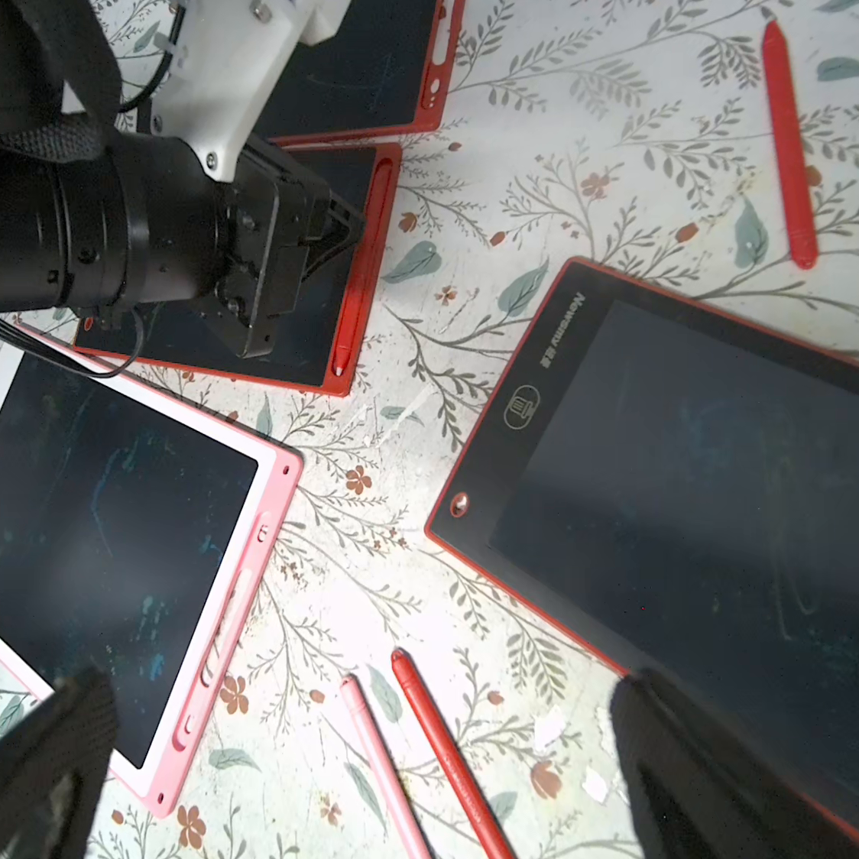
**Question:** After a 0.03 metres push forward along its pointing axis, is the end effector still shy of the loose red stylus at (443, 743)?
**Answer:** yes

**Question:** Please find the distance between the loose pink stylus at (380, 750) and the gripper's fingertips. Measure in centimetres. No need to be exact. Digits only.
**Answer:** 17

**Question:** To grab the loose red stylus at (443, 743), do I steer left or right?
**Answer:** right

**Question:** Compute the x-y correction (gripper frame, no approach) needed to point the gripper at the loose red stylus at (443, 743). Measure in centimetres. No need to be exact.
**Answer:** 3 right, 13 down

